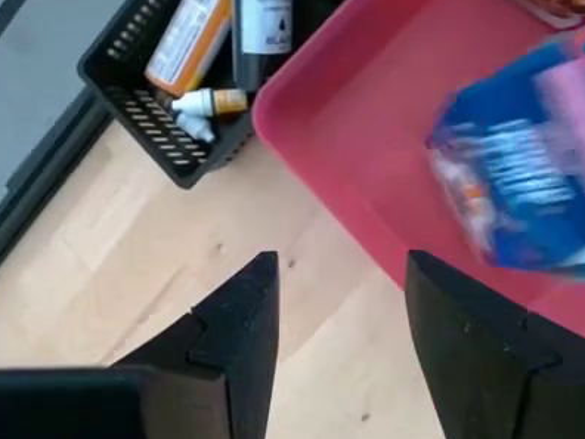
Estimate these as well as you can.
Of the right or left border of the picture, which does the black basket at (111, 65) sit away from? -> right
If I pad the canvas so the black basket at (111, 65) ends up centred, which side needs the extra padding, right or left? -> left
